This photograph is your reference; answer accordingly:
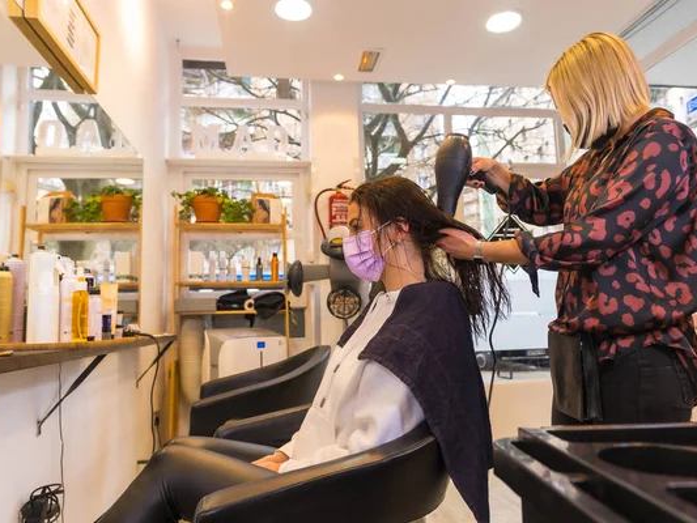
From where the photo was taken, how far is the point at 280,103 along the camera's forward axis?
14.0ft

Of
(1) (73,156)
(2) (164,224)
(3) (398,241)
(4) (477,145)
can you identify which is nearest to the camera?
(3) (398,241)

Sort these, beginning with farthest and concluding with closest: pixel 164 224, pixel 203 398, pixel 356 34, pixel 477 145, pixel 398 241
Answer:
pixel 477 145 > pixel 164 224 > pixel 356 34 > pixel 203 398 > pixel 398 241

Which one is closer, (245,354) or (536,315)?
(245,354)

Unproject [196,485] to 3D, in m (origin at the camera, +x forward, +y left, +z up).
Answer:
(1.18, 0.35, -0.52)

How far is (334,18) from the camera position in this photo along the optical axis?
9.44ft

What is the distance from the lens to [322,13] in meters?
2.82

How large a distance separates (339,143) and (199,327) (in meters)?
1.79

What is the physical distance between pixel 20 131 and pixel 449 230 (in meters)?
1.22

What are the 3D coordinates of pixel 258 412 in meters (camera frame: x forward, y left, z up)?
(2.14, 0.38, -0.64)

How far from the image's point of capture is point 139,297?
2.77 metres

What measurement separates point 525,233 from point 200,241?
3200 millimetres

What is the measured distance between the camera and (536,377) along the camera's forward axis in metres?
4.05

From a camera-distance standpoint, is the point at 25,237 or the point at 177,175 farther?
the point at 177,175

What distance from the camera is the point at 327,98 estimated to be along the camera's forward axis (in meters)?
4.08

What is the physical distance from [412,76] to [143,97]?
6.07 ft

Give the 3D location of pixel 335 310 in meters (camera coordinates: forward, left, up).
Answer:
(3.39, 0.09, -0.33)

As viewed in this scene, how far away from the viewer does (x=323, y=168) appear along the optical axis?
13.2 feet

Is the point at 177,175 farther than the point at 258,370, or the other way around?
the point at 177,175

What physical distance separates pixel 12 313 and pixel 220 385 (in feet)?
3.90

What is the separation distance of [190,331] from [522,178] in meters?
2.82

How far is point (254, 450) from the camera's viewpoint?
4.55 feet

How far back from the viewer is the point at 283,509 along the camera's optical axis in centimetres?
88
